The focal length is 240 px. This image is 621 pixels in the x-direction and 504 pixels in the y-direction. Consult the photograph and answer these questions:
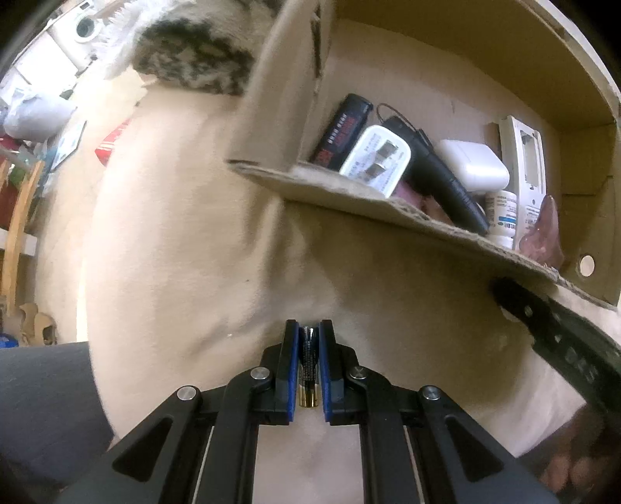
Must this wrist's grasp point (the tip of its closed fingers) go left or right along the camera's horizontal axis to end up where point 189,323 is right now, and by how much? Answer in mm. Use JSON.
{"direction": "left", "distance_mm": 69}

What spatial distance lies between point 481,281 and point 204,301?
181 millimetres

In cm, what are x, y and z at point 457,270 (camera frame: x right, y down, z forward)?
(9.9, 0.4, 13.5)

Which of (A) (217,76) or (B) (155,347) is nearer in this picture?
(B) (155,347)

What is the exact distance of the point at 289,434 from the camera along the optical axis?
116mm

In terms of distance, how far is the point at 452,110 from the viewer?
0.13m

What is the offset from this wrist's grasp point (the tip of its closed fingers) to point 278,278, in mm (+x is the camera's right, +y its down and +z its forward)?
(-16, -27, 0)

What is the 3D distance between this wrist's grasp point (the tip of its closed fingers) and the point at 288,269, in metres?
0.03

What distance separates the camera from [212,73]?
5.58 inches

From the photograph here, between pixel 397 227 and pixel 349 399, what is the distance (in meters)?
0.10

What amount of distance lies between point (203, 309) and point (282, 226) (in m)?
0.07

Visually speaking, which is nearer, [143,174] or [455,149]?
[455,149]

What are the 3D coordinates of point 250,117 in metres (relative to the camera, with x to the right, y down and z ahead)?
(-0.013, -0.034, 0.047)

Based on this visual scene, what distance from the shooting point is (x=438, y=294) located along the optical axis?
132 mm

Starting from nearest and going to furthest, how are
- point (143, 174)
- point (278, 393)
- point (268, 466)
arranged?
1. point (278, 393)
2. point (268, 466)
3. point (143, 174)

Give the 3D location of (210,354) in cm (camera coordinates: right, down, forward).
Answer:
(-5.6, 5.2, 12.2)

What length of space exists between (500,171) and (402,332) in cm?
12.6

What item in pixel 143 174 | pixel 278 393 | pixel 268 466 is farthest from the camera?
pixel 143 174

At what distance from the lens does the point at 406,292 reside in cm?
13.2

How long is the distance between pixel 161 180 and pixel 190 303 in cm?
9.1

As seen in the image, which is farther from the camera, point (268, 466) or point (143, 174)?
point (143, 174)

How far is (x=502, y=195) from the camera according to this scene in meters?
0.12

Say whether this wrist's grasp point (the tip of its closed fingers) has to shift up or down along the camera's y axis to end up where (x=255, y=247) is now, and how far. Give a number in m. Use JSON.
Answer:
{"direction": "up", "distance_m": 0.044}

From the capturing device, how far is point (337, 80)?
133mm

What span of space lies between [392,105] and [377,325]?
14.9 cm

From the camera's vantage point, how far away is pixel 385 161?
104mm

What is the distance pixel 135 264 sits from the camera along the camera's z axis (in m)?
0.13
